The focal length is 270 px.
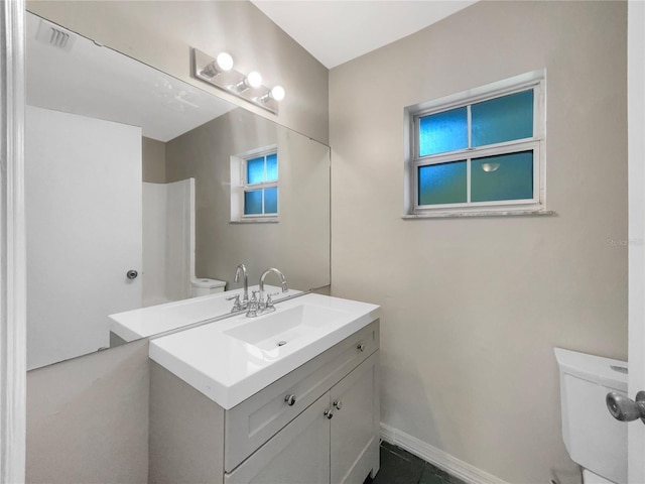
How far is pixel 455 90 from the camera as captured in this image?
4.63 feet

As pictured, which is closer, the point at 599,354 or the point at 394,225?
the point at 599,354

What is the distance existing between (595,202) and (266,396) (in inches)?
57.6

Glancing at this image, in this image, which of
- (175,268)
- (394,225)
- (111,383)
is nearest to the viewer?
(111,383)

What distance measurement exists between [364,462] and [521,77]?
6.52 feet

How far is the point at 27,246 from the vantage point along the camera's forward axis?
0.74 meters

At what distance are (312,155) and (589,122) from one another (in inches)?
53.2

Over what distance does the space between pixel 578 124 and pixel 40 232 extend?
6.48 feet

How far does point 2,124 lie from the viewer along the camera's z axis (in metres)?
0.33

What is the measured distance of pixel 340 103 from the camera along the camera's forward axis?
1.84 m

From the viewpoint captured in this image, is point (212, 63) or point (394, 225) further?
point (394, 225)

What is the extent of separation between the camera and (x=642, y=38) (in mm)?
599

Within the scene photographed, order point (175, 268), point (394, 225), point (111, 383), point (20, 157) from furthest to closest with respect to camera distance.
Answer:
point (394, 225)
point (175, 268)
point (111, 383)
point (20, 157)

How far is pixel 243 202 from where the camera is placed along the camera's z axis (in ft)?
4.53

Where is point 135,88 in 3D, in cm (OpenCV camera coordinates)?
(-68, -56, 98)

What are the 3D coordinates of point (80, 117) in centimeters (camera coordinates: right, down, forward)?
(-76, -39, 84)

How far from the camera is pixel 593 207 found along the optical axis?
1.11 meters

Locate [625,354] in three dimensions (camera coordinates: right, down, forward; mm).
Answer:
(1196, 444, 1058)

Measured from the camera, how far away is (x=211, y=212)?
48.2 inches

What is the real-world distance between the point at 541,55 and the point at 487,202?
67 centimetres

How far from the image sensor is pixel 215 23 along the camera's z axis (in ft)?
3.98

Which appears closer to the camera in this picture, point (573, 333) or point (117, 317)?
point (117, 317)

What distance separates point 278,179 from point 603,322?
1.64 metres
